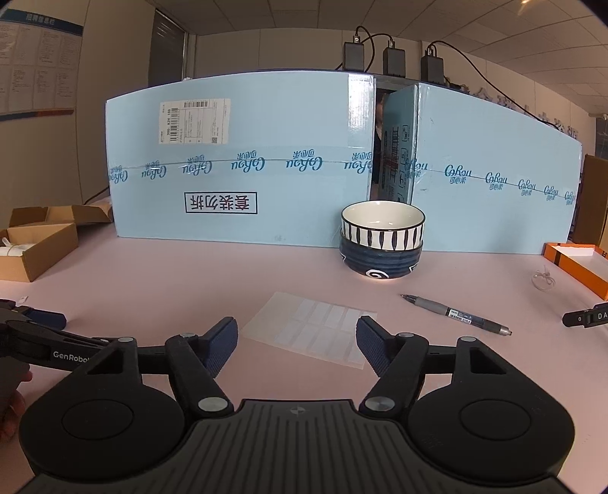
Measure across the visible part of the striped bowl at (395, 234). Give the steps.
Actual span ≈ 10.2 cm
Opposite edges: (341, 222), (423, 228)
Span in pixels = √((423 − 341)² + (228 − 222)²) = 82 px
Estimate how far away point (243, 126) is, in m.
0.395
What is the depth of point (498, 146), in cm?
37.2
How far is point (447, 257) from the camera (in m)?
0.425
